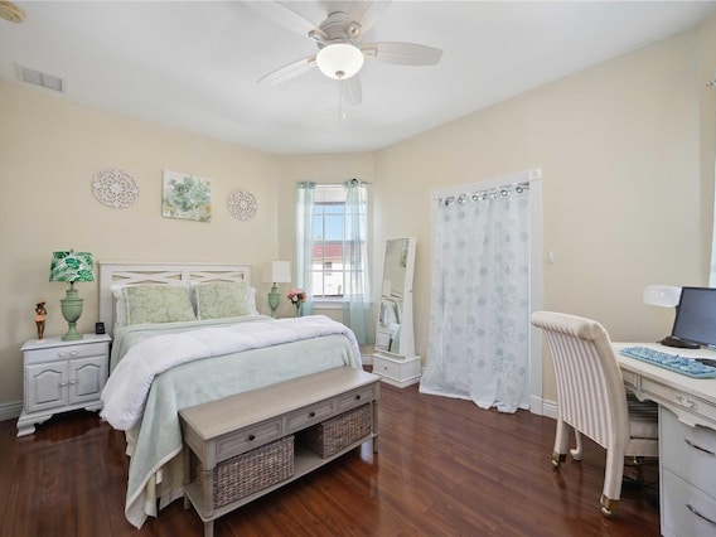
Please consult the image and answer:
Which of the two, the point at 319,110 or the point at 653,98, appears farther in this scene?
the point at 319,110

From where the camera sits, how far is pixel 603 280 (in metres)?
2.64

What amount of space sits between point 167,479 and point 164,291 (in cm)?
181

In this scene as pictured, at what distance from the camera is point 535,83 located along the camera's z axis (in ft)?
9.43

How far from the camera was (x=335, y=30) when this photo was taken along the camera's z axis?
6.21ft

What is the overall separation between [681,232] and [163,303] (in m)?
4.10

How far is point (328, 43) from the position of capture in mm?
1909

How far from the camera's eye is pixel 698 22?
220 cm

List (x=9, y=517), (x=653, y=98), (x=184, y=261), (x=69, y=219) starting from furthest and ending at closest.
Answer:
(x=184, y=261) > (x=69, y=219) > (x=653, y=98) > (x=9, y=517)

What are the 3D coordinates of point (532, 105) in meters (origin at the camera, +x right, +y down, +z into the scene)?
(1.54, -1.45, 2.98)

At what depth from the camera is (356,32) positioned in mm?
1845

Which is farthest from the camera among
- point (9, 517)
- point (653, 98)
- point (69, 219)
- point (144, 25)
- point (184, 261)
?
point (184, 261)

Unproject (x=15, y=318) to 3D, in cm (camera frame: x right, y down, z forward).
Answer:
(-296, 43, 265)

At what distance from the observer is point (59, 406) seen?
8.18ft

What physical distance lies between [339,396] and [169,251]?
105 inches

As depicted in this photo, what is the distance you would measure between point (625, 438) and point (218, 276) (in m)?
3.77

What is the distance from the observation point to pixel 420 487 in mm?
1932

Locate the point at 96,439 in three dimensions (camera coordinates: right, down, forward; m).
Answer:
(-1.98, 1.29, 2.36)

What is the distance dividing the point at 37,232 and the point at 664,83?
5.08 meters

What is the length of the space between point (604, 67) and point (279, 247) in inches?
147

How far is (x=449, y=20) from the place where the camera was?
2.06 m

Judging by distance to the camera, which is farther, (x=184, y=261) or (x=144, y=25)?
(x=184, y=261)

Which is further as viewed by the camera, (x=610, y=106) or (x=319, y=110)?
(x=319, y=110)
